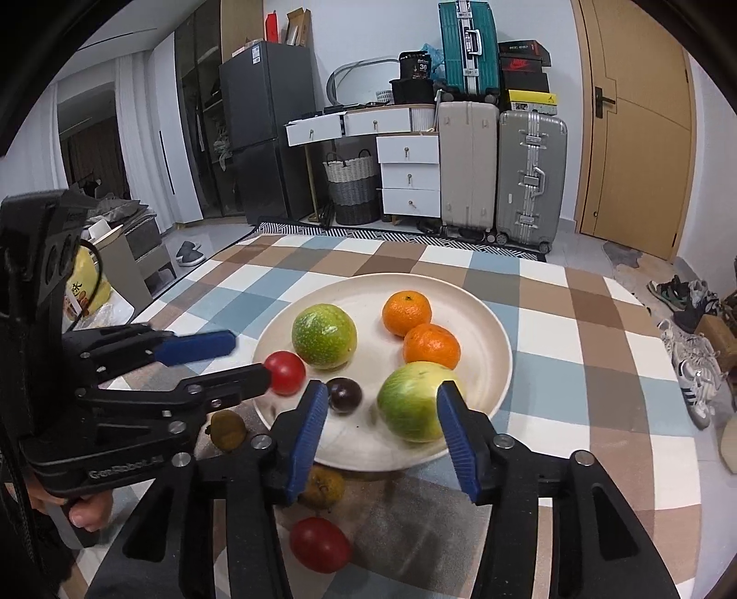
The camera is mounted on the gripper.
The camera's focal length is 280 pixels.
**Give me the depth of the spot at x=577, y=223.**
1.513 metres

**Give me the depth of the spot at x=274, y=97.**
1.330 metres

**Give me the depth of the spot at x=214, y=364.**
0.236 metres

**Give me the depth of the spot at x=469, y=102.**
1.022 metres

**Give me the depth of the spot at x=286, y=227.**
1.832 metres

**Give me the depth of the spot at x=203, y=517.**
0.052 metres

